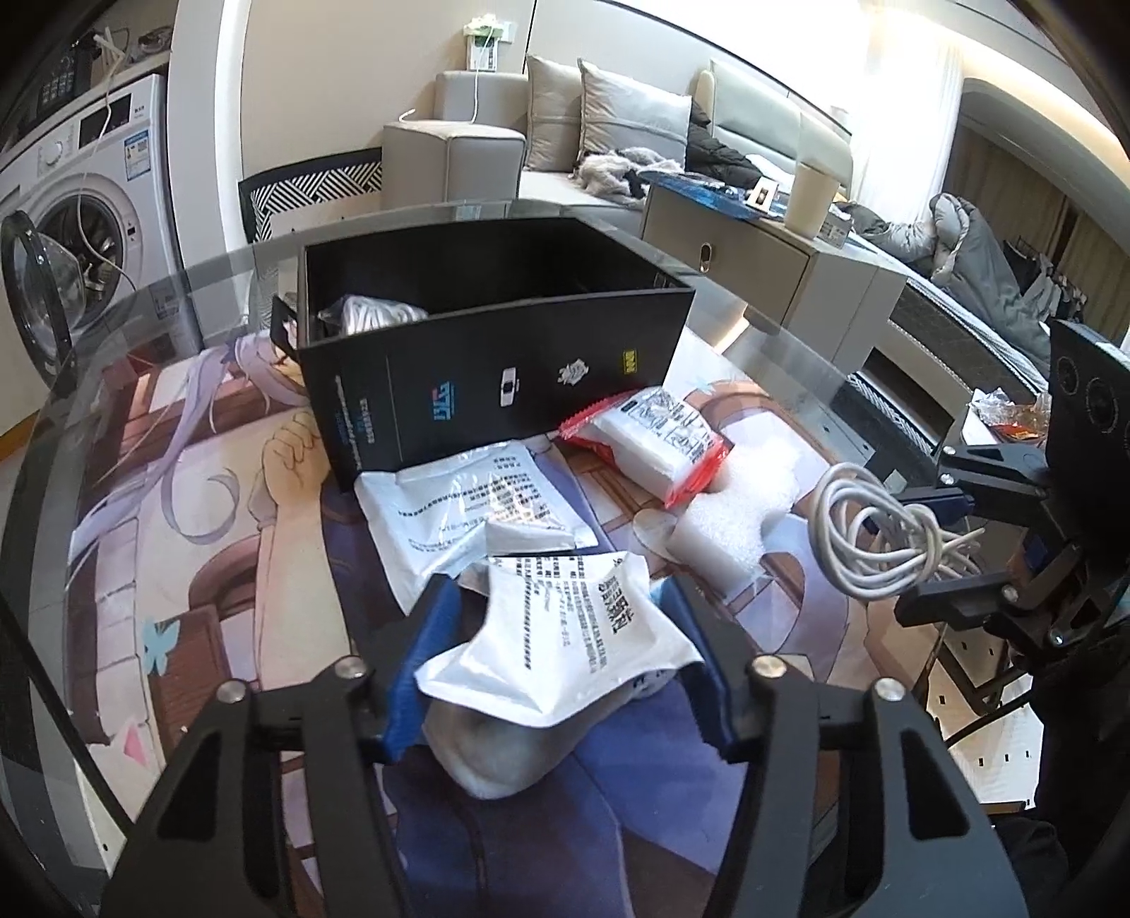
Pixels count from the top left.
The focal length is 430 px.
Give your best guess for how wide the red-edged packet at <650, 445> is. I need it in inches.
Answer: About 2.5 in across.
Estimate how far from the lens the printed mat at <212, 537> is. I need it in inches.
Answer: The printed mat at <212, 537> sits about 5.7 in away.
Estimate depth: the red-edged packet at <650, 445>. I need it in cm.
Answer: 18.6 cm.
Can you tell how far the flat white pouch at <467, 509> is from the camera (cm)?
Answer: 17.2 cm from the camera.
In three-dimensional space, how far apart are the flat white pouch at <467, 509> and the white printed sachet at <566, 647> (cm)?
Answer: Roughly 8.7 cm in a straight line.
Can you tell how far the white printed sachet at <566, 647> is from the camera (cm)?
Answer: That's 10.0 cm.
